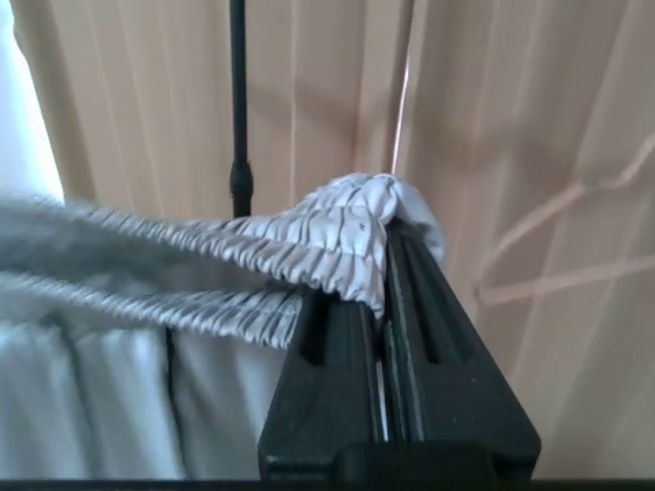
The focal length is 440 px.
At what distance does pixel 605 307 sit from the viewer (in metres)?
0.670

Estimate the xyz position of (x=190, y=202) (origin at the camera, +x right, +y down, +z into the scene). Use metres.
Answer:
(-0.312, -0.099, 1.025)

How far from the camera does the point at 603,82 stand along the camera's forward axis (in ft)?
1.767

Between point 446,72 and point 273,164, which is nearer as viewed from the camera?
point 446,72

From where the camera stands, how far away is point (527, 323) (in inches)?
29.45

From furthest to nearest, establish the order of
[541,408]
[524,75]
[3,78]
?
[3,78]
[541,408]
[524,75]

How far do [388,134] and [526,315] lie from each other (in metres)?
0.382

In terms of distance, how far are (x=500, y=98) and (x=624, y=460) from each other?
2.271ft

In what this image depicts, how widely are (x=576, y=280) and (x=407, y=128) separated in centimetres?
35.1

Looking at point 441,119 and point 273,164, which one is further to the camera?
point 273,164

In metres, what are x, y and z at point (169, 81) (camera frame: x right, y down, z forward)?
(-0.310, -0.326, 0.882)

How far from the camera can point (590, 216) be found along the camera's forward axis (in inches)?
24.47

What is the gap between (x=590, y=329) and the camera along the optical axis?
0.698 m

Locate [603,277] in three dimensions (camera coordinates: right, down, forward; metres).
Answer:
(0.416, 0.048, 0.652)

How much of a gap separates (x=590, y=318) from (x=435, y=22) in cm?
50.7

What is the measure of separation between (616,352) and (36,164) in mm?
1515

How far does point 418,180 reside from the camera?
0.718 m

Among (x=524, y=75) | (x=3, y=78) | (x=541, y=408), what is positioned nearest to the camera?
(x=524, y=75)

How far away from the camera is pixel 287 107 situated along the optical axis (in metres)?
0.771

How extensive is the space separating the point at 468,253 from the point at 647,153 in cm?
28.4

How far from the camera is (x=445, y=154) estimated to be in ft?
2.222

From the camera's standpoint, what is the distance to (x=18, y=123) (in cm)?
125.2

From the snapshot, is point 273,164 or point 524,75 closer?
point 524,75
